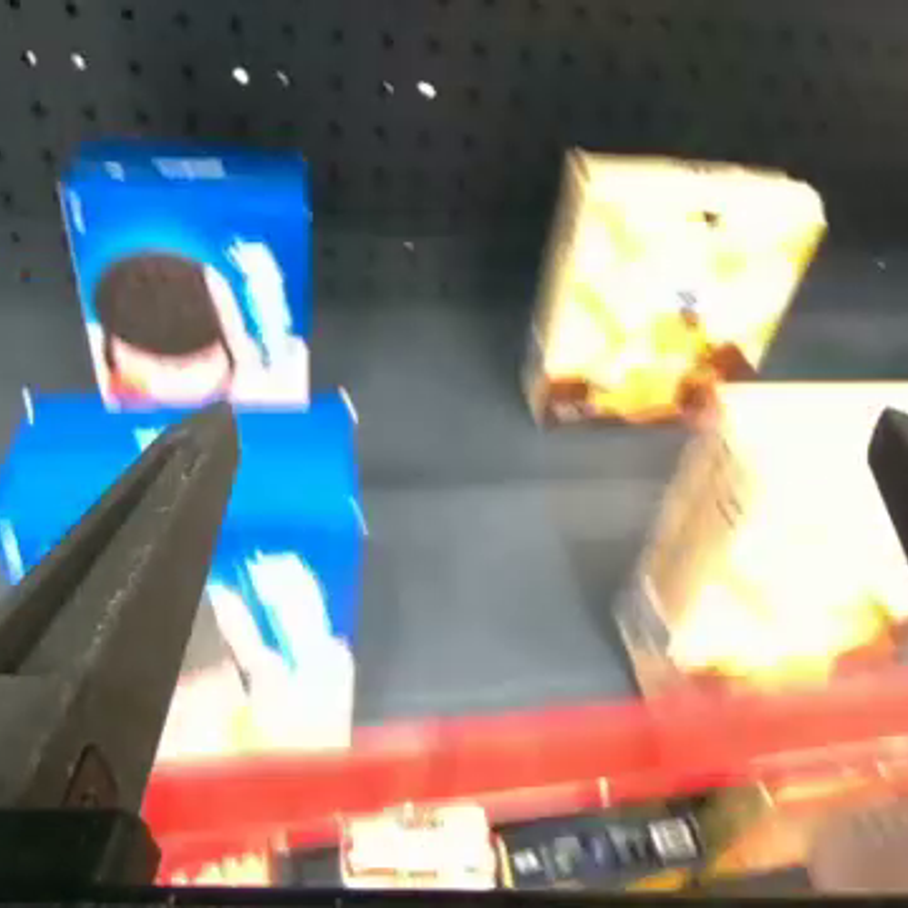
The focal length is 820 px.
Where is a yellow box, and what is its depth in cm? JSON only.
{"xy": [687, 238], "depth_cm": 38.5}
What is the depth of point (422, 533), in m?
0.387
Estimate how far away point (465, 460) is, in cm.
42.8
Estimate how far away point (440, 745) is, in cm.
31.0
